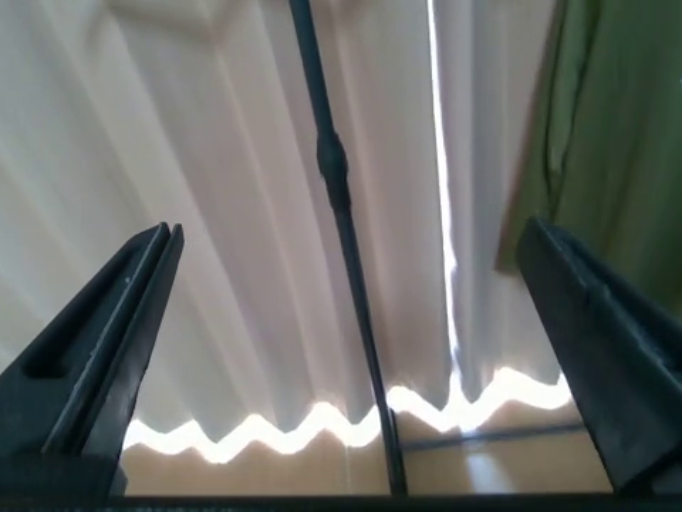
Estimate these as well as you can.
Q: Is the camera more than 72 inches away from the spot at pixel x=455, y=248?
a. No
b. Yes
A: a. No
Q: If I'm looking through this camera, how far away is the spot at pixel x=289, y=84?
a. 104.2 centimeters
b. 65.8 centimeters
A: b. 65.8 centimeters
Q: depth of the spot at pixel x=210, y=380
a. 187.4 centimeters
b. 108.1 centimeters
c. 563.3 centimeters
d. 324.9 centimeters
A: b. 108.1 centimeters
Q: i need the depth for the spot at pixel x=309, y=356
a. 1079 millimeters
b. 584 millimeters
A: a. 1079 millimeters
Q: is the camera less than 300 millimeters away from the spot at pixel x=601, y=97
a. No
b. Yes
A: a. No
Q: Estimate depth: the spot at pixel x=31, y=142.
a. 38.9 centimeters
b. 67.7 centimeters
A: b. 67.7 centimeters
